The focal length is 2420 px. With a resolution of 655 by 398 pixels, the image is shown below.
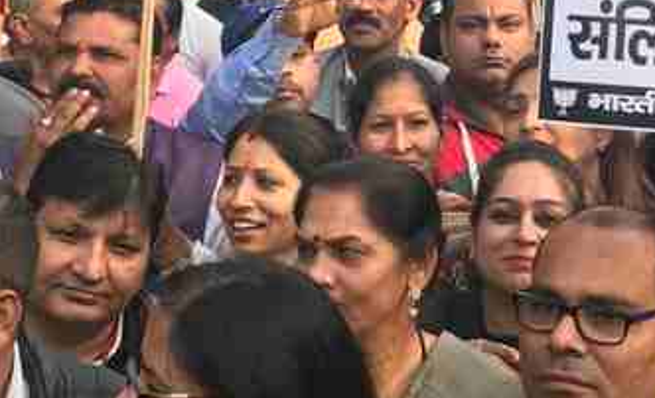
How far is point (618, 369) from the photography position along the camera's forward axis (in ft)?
13.2

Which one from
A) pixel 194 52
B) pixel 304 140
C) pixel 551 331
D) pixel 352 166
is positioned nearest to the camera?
pixel 551 331

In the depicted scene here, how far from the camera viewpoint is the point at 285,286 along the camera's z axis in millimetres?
3953

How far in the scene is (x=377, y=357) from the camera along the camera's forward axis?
4790mm

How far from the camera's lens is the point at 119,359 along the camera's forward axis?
5.58 metres

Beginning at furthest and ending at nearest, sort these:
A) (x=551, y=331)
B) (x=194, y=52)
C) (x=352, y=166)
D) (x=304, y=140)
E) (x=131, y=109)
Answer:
(x=194, y=52)
(x=131, y=109)
(x=304, y=140)
(x=352, y=166)
(x=551, y=331)

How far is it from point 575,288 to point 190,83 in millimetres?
4539

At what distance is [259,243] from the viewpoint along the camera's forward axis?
19.5 ft

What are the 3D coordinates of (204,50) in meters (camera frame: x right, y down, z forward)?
(-0.49, -0.59, 9.72)

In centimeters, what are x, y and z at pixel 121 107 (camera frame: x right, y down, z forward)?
(-63, -28, 746)

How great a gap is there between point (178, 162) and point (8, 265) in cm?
308

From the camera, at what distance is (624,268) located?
4.14m

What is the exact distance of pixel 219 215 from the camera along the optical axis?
20.8 feet

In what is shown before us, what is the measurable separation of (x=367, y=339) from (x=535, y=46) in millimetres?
3623

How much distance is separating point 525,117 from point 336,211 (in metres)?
2.83

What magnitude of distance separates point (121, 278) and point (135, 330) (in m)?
0.14

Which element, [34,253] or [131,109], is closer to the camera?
[34,253]

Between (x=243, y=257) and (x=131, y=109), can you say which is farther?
(x=131, y=109)

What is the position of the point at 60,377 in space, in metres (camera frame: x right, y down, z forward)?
(-0.50, 0.34, 4.58)

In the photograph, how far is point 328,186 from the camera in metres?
5.06

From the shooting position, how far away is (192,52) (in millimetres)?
9716

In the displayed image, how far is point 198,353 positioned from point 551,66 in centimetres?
132

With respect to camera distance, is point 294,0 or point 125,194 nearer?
point 125,194
